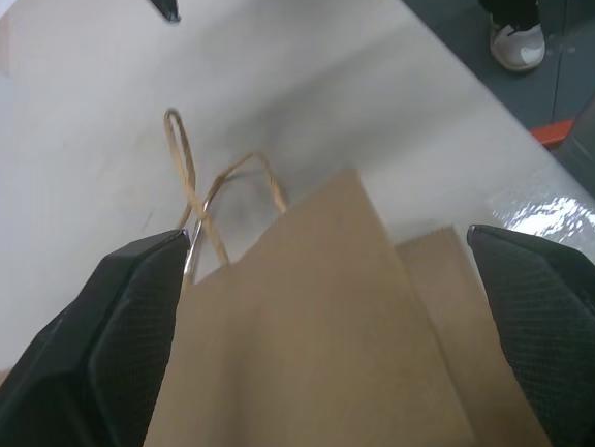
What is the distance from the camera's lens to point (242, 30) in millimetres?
265

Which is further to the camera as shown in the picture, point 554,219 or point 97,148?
point 97,148

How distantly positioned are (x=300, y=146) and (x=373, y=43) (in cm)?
6.5

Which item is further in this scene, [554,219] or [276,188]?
[276,188]

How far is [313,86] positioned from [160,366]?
0.577 ft

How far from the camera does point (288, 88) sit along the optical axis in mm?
227

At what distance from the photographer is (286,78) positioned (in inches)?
9.06

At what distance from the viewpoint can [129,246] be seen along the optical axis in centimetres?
8.4

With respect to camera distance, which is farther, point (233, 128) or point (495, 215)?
point (233, 128)

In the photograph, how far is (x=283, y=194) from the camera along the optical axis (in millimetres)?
204

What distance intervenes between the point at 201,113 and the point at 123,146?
7.3 centimetres

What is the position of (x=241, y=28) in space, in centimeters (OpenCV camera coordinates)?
(-3.7, -12.9, 26.5)

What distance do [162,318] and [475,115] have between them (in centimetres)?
15.0

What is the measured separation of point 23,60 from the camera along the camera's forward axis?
0.438m

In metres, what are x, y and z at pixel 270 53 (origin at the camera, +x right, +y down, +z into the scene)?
(-0.017, -0.103, 0.244)

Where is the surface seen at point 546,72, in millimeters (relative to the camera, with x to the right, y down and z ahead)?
(572, -345, 922)

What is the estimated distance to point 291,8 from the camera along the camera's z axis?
24.8 cm

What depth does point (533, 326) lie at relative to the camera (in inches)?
3.00

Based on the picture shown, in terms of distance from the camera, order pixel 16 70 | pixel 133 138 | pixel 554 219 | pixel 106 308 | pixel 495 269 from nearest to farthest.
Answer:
pixel 106 308 → pixel 495 269 → pixel 554 219 → pixel 133 138 → pixel 16 70

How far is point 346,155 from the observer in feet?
0.634

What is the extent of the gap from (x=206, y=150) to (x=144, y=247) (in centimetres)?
16.9

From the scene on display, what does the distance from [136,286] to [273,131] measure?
0.163 m

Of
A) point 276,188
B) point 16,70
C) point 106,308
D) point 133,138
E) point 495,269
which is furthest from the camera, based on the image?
point 16,70
